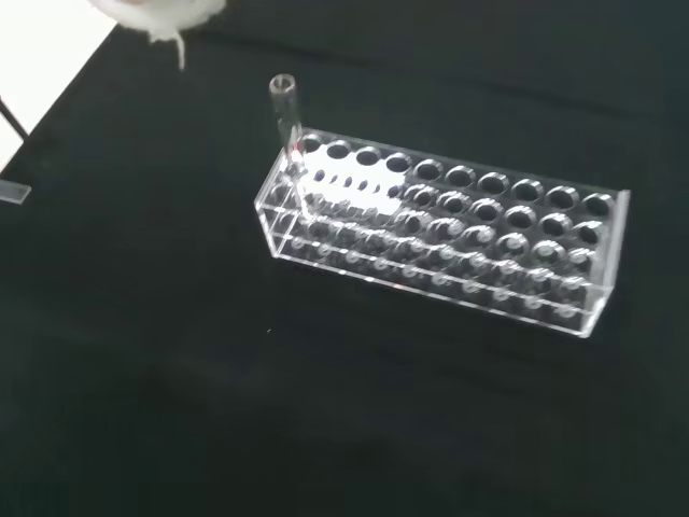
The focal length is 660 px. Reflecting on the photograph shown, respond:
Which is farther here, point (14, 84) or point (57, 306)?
point (14, 84)

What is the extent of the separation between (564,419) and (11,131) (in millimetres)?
889

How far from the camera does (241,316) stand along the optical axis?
1.707ft

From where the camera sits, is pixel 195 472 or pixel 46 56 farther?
pixel 46 56

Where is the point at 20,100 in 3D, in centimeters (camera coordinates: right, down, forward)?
(-47.1, -23.0, 95.8)

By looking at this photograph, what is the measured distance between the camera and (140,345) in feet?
1.685

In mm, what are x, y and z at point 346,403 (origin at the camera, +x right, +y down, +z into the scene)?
(-1, 104, 476)

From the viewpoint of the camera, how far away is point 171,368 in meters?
0.501

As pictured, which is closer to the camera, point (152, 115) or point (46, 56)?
point (152, 115)

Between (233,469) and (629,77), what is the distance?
50.0cm

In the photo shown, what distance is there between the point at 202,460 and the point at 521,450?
0.220m

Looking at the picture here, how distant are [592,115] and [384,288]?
0.857ft

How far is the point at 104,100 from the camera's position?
26.06 inches

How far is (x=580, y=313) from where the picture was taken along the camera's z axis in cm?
49.3

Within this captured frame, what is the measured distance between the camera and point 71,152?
627mm

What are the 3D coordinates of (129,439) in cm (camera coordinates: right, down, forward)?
(-15.6, 12.9, 47.4)

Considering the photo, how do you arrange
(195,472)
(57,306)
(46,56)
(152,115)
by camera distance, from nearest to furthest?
1. (195,472)
2. (57,306)
3. (152,115)
4. (46,56)

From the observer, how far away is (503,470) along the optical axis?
1.457 feet

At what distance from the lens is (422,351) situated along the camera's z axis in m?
0.493

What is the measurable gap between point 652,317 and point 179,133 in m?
0.443

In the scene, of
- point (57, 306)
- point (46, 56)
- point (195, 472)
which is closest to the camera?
point (195, 472)

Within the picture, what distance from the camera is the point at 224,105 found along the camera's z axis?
2.124 feet

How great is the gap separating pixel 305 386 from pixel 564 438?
0.606 ft
